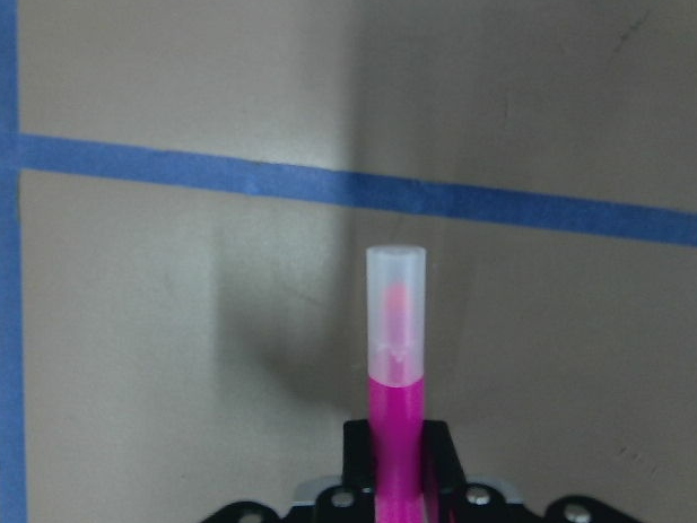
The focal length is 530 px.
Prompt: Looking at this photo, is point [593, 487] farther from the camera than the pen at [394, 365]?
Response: Yes.

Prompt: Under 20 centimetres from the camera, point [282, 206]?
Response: Yes.

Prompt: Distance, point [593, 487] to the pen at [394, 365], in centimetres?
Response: 9.5 centimetres.

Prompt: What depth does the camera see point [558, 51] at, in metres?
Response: 0.144 metres.

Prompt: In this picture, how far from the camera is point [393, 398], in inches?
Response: 5.7 inches.

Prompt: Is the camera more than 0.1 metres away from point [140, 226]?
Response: Yes.

